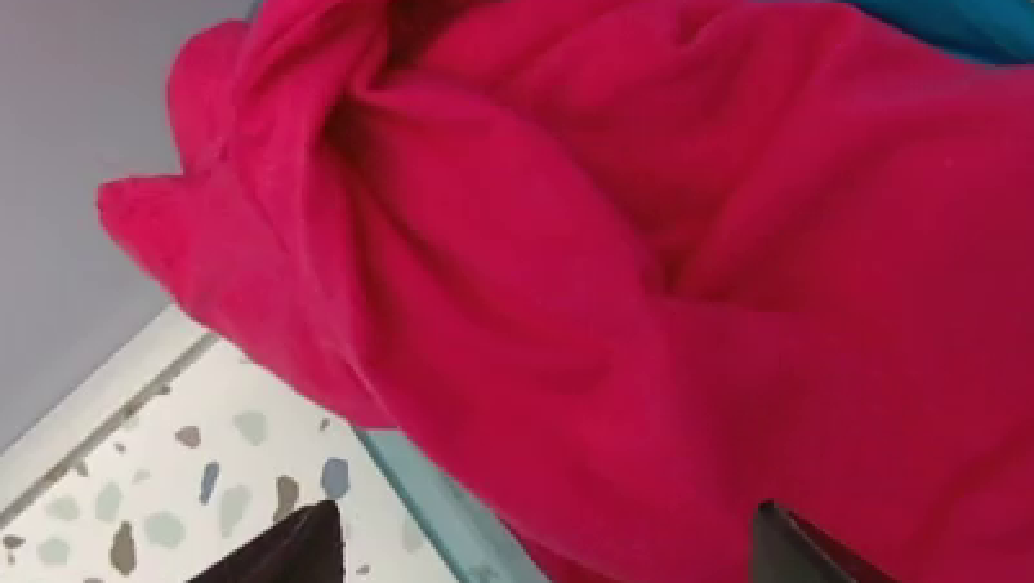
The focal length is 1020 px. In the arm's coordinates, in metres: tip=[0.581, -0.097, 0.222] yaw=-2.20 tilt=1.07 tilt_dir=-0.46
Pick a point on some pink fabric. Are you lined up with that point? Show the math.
Pink fabric: pixel (676, 251)
Where the gripper would land, going straight down: (652, 550)
Gap right in the image ≈ 0.007 m
Gap up in the image ≈ 0.067 m
Image right, in the arm's axes = (cos(yaw), sin(yaw)) = (cos(-2.20), sin(-2.20)) = (-0.589, -0.808)
Image up, in the arm's axes = (-sin(yaw), cos(yaw)) = (0.808, -0.589)
Move = gap right * image right + gap up * image up = 0.007 * (-0.589, -0.808) + 0.067 * (0.808, -0.589) = (0.050, -0.045) m
Target = tip + move = (0.581, -0.097) + (0.050, -0.045) = (0.631, -0.142) m
Length of the move = sqrt(0.050^2 + (-0.045)^2) = 0.067 m
Lined up (within 0.02 m)? 0.067 >= 0.02, so no
